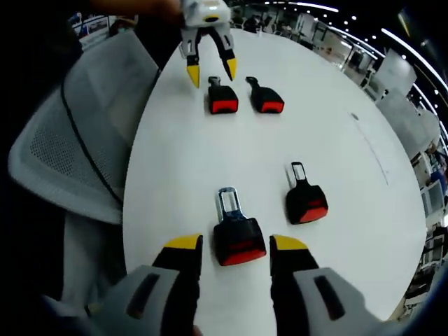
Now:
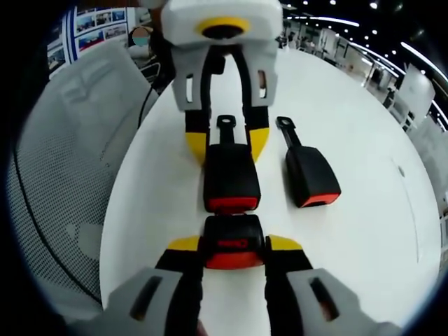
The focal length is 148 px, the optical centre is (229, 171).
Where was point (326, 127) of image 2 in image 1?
[282, 83]
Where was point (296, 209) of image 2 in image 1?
[259, 114]
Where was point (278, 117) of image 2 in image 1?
[246, 77]
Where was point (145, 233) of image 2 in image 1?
[171, 128]
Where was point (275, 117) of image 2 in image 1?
[245, 77]
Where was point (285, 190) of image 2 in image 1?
[251, 106]
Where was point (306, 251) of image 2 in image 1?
[269, 132]
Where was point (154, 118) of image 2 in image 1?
[164, 80]
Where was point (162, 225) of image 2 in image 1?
[182, 123]
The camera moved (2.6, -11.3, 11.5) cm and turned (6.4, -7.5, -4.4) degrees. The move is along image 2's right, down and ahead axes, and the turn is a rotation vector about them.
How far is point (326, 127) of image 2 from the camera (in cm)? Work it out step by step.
Match in image 1: (282, 83)
Lens distortion: too large to triangulate
Depth ~ 22.9 cm
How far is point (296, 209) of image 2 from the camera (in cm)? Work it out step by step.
Match in image 1: (259, 114)
Lens distortion: too large to triangulate
Depth ~ 14.2 cm
